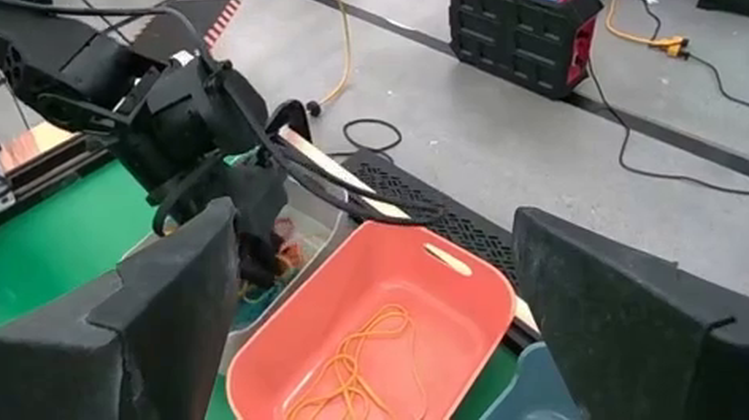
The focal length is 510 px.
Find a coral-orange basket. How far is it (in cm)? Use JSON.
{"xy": [365, 309], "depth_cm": 47.5}
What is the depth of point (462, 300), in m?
0.442
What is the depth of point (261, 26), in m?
2.705
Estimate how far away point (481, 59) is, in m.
2.087
